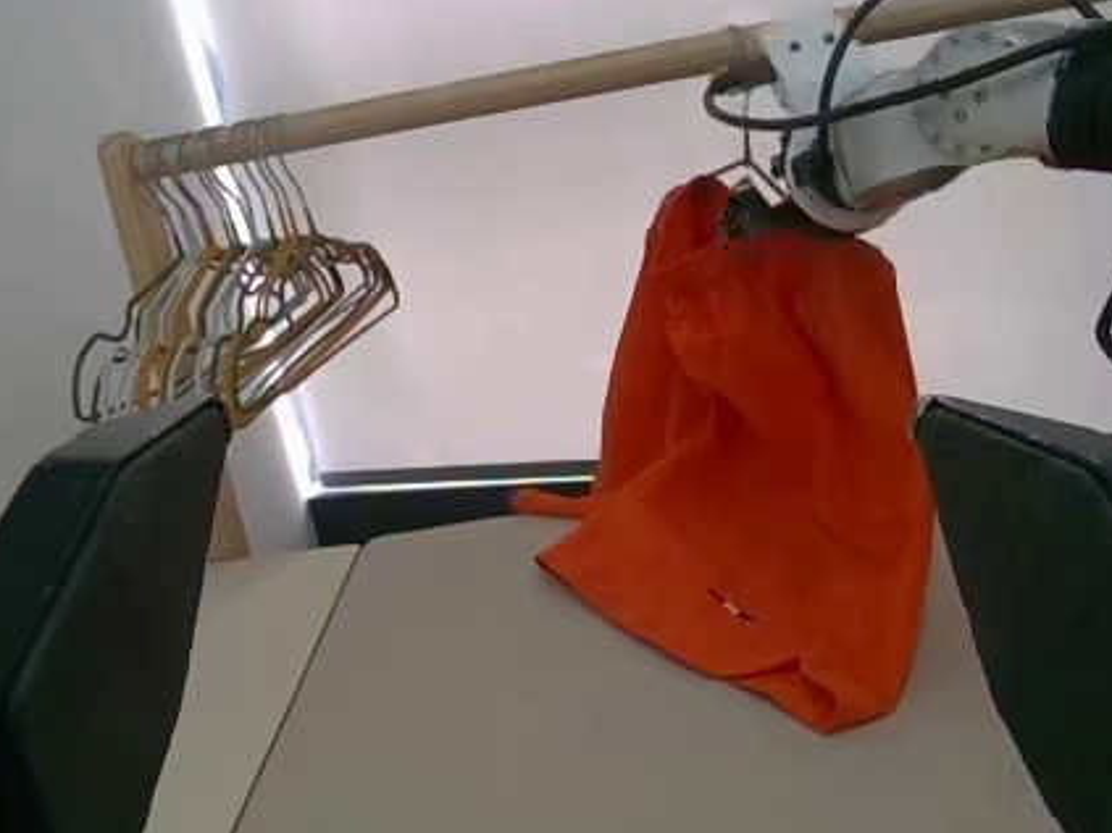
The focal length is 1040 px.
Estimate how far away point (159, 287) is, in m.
0.761
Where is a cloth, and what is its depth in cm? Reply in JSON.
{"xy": [753, 534], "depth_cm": 61.9}
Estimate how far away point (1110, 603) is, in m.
0.074
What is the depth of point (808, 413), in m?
0.604
